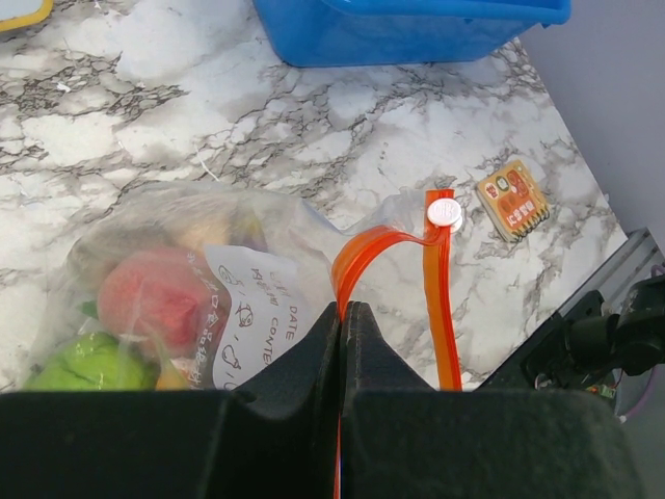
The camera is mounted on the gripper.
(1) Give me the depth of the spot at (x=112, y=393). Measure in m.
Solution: Its depth is about 0.036 metres.
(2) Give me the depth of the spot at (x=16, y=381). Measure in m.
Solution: Its depth is about 0.290 metres.
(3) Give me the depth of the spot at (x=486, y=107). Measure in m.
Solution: Its depth is about 0.600 metres.
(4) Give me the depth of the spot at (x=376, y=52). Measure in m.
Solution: Its depth is about 0.482 metres.
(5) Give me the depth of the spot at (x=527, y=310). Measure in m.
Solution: Its depth is about 0.520 metres.
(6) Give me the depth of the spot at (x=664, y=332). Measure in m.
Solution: Its depth is about 0.409 metres.
